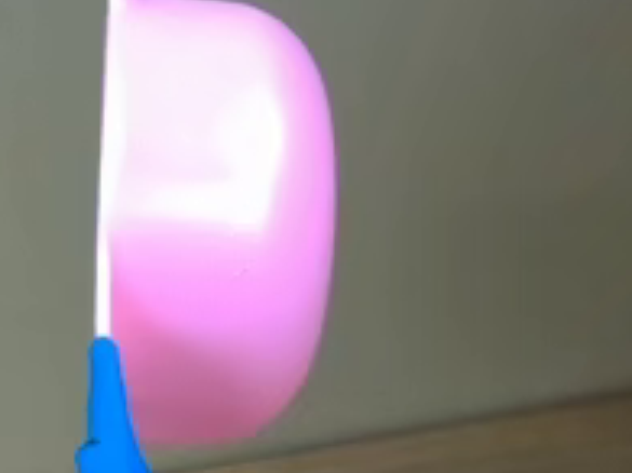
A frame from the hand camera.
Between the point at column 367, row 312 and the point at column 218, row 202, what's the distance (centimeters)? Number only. 38.6
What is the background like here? Plain grey, with a brownish strip below
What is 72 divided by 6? 12
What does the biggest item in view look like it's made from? It looks like smooth, glossy plastic.
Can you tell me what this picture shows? A shiny pink bowl-shaped object is seen side-on with its pale rim at the left, next to a blue gripper finger, against a plain grey background.
